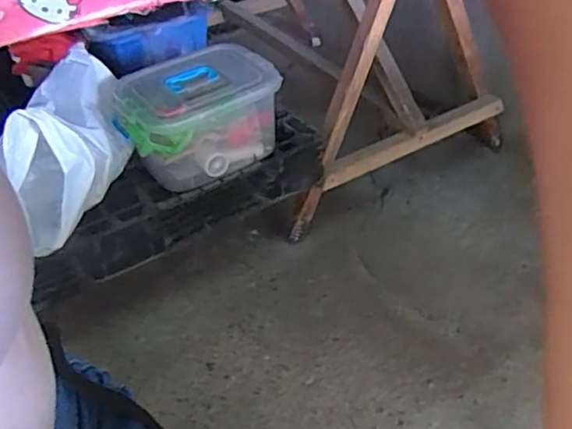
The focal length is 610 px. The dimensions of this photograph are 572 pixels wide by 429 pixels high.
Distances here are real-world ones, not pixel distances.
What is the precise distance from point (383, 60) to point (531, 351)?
33.32 inches

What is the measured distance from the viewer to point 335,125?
1.563m

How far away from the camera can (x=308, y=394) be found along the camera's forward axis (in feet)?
4.353

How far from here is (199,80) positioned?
135.6 cm

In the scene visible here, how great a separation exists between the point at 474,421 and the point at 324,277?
0.520 metres

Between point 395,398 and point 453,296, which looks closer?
point 395,398

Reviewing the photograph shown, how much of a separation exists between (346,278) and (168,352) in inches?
19.80

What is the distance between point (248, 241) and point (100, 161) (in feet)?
1.949

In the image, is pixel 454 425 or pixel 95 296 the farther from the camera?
pixel 95 296

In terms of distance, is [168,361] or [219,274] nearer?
[168,361]

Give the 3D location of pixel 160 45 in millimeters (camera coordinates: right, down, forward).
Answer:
(-344, -461, 1653)

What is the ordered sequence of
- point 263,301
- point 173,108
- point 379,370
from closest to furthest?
point 173,108, point 379,370, point 263,301

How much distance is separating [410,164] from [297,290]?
25.67 inches

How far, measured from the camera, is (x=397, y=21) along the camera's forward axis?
6.863 feet

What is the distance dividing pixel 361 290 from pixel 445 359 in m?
0.284

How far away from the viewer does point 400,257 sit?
166.7 cm

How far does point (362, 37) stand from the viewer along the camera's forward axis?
1.450 m

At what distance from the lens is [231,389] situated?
1337 millimetres

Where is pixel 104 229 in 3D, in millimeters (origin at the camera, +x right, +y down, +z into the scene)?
(-380, 32, 1270)

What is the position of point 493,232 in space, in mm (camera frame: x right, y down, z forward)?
(610, 54, 1777)

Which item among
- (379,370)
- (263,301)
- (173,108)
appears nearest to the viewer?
(173,108)

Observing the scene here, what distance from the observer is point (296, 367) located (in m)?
1.383

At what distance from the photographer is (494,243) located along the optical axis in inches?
68.74
